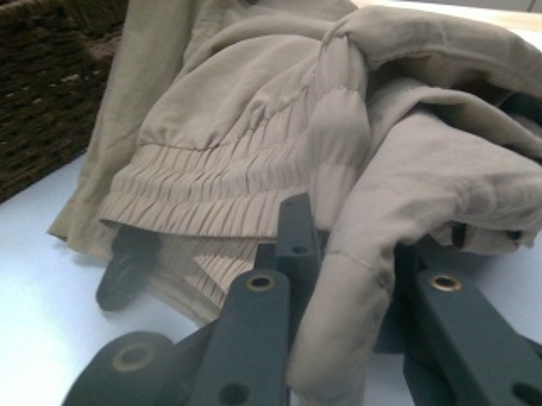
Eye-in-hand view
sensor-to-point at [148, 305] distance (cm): 20.3
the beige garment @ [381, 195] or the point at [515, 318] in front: beige garment @ [381, 195]
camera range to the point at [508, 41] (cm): 9.3
